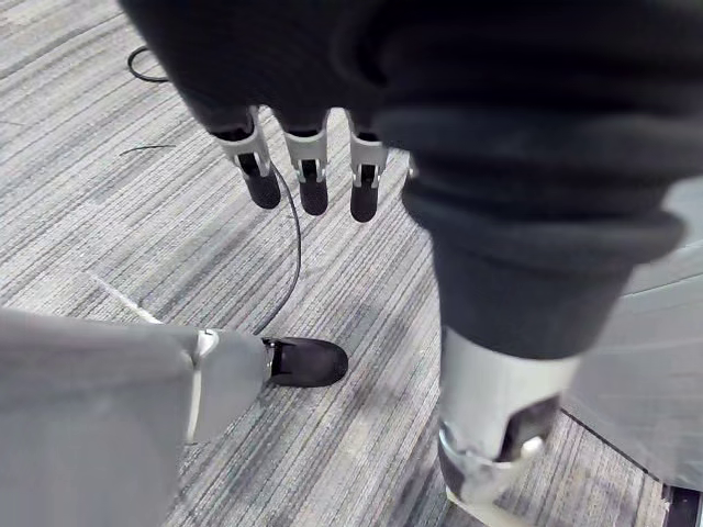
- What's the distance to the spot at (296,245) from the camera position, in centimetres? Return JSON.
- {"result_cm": 55.1}
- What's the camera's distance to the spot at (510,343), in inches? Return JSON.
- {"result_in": 2.9}
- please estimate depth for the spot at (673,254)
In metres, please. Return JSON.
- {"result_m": 0.261}
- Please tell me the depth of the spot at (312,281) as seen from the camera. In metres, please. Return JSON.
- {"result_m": 0.538}
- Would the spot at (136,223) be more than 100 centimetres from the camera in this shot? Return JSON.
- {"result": false}
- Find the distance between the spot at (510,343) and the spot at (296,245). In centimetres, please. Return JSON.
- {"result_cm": 50.1}
